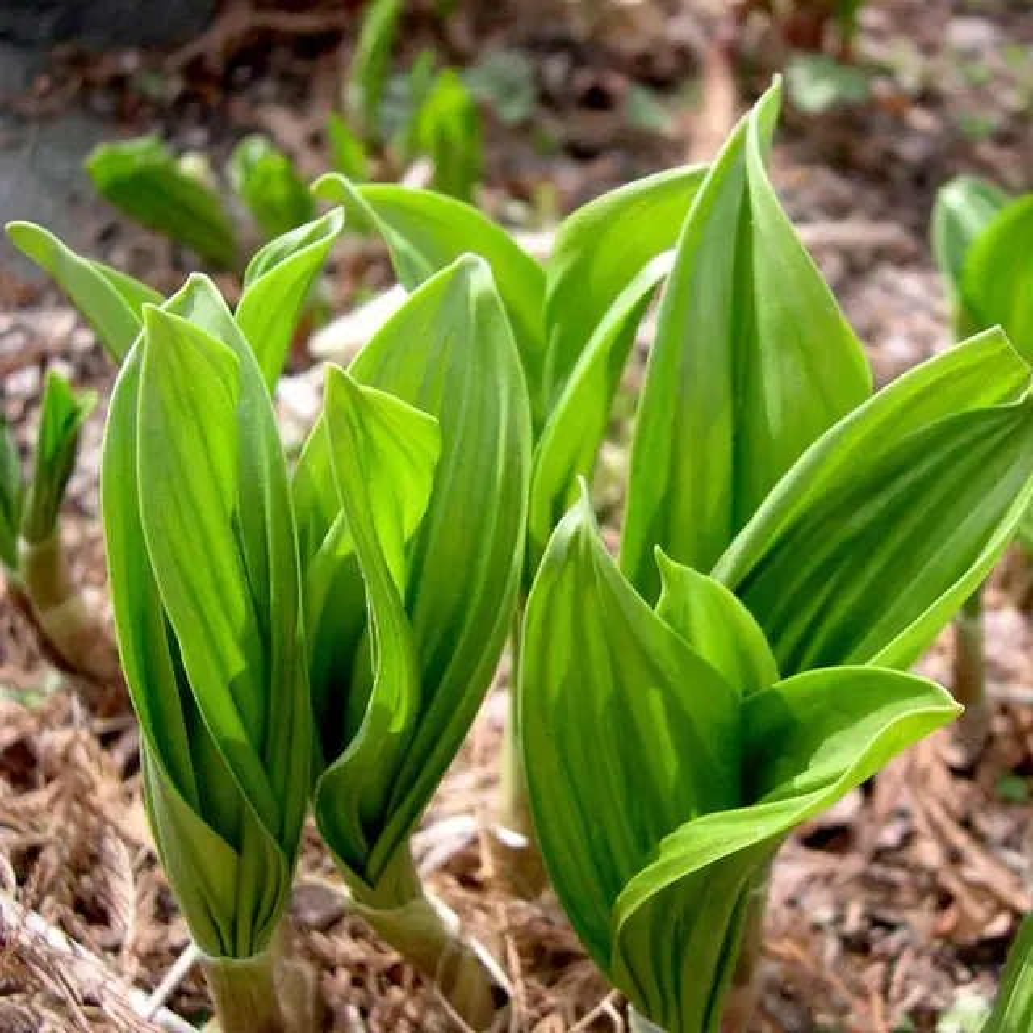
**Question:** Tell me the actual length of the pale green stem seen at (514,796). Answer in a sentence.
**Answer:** Lengthwise, the pale green stem seen at (514,796) comes in at around 0.064 meters.

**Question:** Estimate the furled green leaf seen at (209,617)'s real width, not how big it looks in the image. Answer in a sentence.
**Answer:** The span of the furled green leaf seen at (209,617) from edge to edge is 0.031 meters.

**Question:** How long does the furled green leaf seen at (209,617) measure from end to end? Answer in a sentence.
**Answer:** Measured along its longest side, the furled green leaf seen at (209,617) is about 0.115 meters.

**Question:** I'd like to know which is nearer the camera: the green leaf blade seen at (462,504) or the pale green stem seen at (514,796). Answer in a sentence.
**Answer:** Of the green leaf blade seen at (462,504) and the pale green stem seen at (514,796), the shallower in depth is the green leaf blade.

